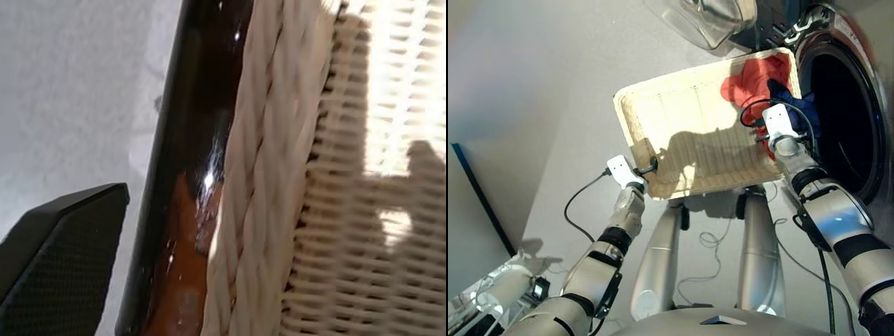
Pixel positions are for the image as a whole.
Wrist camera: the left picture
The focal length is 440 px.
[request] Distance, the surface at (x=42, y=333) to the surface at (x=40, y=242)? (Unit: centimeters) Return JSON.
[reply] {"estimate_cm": 1.6}
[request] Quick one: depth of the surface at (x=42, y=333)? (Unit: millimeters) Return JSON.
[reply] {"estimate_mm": 78}
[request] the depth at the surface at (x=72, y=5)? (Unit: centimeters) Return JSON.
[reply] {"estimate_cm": 48.1}
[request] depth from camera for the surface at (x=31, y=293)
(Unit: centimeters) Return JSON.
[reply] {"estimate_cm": 7.5}
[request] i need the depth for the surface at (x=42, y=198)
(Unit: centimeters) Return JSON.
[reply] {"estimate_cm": 50.7}
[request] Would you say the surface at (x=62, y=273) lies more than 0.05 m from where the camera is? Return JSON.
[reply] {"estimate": true}
